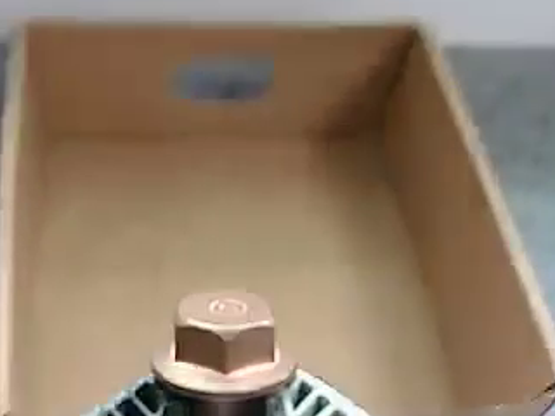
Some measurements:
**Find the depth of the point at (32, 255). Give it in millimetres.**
308 mm

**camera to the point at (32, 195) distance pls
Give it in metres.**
0.314 m

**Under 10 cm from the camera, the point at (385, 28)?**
no

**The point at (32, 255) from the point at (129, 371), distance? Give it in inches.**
2.4 in

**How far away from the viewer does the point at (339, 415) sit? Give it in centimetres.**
10.7 cm

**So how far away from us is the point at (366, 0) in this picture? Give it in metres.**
0.437 m

